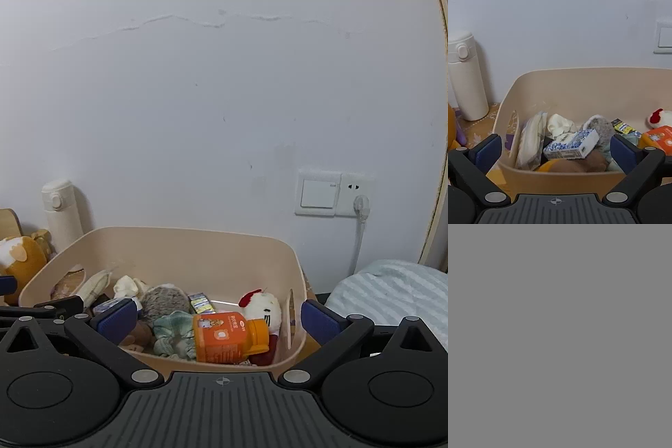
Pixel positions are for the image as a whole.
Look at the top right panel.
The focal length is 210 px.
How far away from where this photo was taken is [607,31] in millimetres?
428

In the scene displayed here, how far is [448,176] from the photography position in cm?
9.0

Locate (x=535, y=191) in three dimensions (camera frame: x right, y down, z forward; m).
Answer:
(-0.023, 0.078, 0.189)

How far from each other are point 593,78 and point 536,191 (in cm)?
21.5

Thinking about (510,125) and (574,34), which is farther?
(574,34)

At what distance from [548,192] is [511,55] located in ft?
1.035

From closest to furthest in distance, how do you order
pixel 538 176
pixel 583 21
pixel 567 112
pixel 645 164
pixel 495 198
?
pixel 495 198
pixel 645 164
pixel 538 176
pixel 567 112
pixel 583 21

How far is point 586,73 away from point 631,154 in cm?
23.9

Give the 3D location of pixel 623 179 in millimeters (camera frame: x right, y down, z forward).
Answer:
(25, 27, 75)

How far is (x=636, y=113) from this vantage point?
37.5 cm

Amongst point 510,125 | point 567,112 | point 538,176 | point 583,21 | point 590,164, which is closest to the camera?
point 538,176

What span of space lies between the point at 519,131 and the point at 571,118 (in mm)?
109

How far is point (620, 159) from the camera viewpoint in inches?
4.93

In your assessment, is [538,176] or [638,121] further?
[638,121]

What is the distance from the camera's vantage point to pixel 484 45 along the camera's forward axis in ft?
1.281

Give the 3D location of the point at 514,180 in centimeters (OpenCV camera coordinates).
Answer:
(-4.2, 6.5, 18.3)

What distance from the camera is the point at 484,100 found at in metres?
0.413

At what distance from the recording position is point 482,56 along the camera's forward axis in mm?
404

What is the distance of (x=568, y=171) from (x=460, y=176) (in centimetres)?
16.8

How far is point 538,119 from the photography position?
30.6cm

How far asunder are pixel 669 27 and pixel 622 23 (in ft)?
0.467

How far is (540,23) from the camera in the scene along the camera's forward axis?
389 mm

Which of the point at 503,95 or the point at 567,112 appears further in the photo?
the point at 503,95
